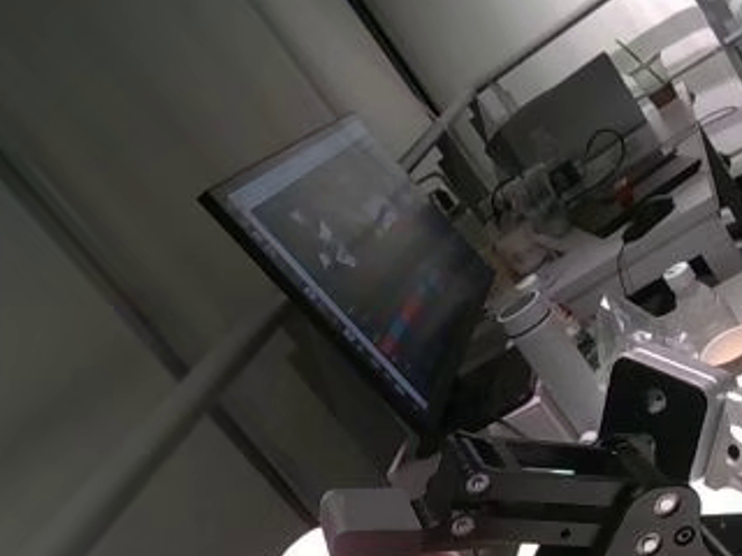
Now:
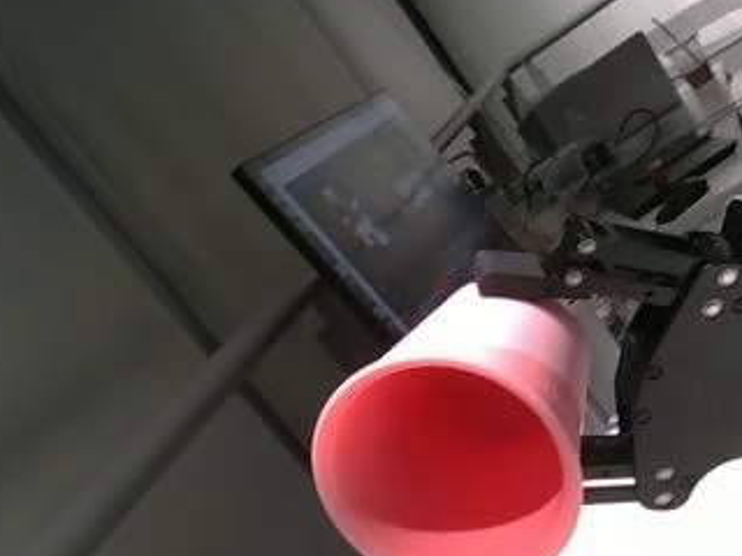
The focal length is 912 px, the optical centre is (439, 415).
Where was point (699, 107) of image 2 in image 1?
[663, 126]
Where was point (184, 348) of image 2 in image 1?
[154, 372]
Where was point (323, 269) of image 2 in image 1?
[292, 293]
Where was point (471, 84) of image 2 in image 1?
[438, 105]
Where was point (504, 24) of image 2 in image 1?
[470, 45]
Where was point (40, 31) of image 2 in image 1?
[4, 57]
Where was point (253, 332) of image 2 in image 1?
[223, 356]
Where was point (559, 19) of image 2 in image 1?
[525, 41]
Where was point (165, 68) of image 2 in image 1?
[131, 92]
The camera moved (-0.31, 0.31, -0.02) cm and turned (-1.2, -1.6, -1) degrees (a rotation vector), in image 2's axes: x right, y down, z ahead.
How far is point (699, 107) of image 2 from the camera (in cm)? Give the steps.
In image 1: (663, 126)
Lens distortion: small
Without the rotation = (663, 126) rotated by (1.2, 1.6, 1) degrees = (697, 107)
Disparity in x = 697 - 699 = -2 px, too small to triangulate
Depth ≈ 196.3 cm
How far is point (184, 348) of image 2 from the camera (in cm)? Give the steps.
In image 1: (154, 372)
Lens distortion: small
Without the rotation = (154, 372) rotated by (1.2, 1.6, 1) degrees = (182, 349)
Disparity in x = 182 - 184 = -2 px, too small to triangulate
Depth ≈ 138.0 cm
